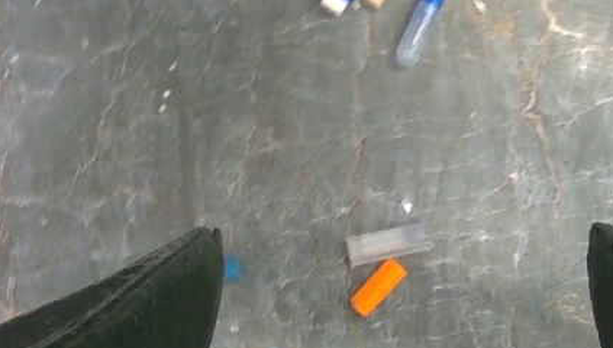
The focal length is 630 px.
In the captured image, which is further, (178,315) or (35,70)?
(35,70)

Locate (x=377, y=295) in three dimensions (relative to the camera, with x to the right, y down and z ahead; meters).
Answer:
(0.037, 0.061, 0.316)

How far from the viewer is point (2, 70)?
12.77 inches

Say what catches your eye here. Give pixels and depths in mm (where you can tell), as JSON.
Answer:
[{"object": "orange cap", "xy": [377, 286], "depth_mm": 317}, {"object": "clear cap", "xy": [389, 244]}, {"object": "table", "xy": [541, 103], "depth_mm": 315}]

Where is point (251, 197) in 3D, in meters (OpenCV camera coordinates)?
(-0.026, 0.012, 0.323)

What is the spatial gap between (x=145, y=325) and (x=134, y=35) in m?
0.237

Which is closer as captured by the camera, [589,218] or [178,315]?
[178,315]

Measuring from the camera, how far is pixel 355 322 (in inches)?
12.80

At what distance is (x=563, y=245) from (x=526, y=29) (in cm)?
11.7

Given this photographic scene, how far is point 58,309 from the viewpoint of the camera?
10.4cm

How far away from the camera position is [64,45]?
32.3cm

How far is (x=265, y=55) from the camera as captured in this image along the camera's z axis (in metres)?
0.319

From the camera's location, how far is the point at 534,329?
1.056 feet

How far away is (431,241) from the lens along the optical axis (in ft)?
1.049

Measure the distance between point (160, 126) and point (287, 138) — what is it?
62 mm

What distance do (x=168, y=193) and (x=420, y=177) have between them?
12.6 cm

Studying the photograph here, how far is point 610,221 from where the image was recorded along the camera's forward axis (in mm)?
317
